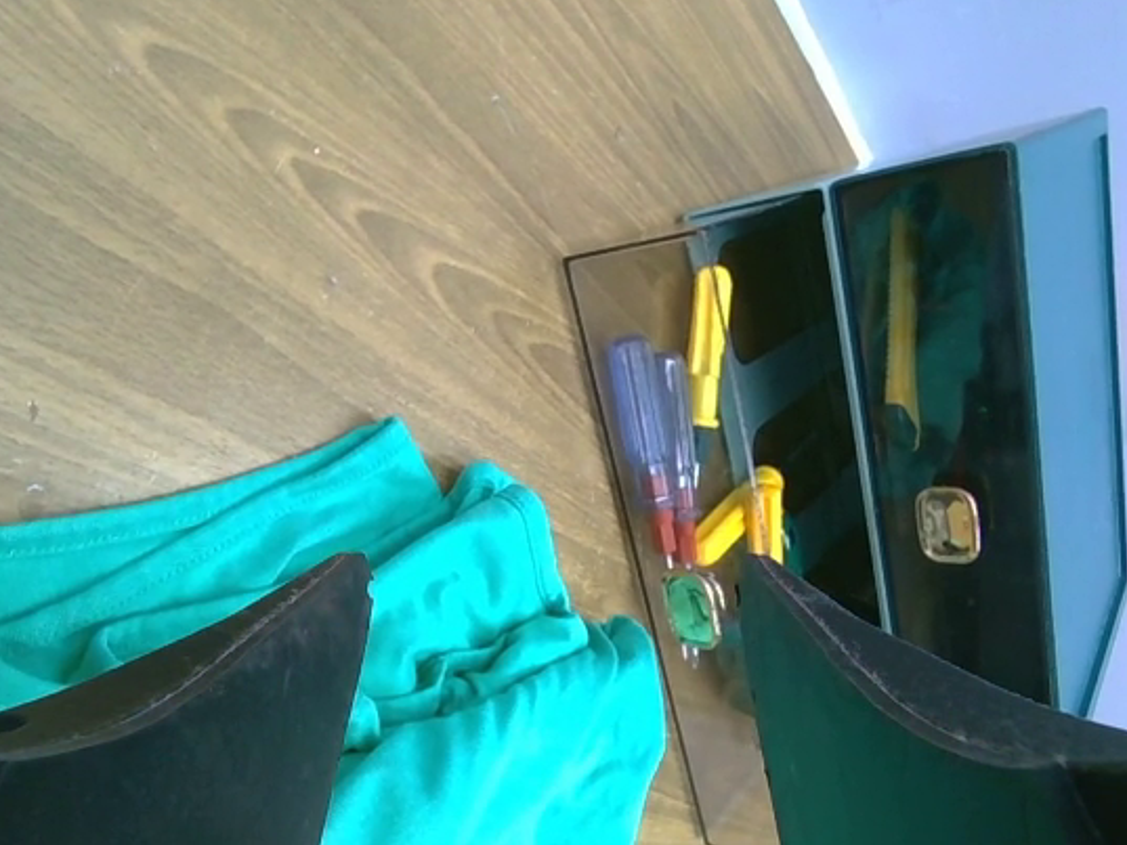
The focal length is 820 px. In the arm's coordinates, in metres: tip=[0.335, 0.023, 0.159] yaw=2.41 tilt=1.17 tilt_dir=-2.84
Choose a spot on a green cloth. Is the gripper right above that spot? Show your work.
Green cloth: at (506, 716)
Going straight down, the gripper lands at: (201, 546)
Offset right in the image ≈ 0.078 m
Offset up in the image ≈ -0.056 m
Image right, in the arm's axes = (cos(yaw), sin(yaw)) = (cos(2.41), sin(2.41)) = (-0.744, 0.668)
Image up, in the arm's axes = (-sin(yaw), cos(yaw)) = (-0.668, -0.744)
Move = offset right · image right + offset up · image up = 0.078 · (-0.744, 0.668) + (-0.056) · (-0.668, -0.744) = (-0.021, 0.094) m
New position = tip + move = (0.335, 0.023) + (-0.021, 0.094) = (0.314, 0.117) m
Distance to move = √((-0.021)² + 0.094²) = 0.096 m
Lined up (within 0.02 m)? 0.096 ≥ 0.02, so no
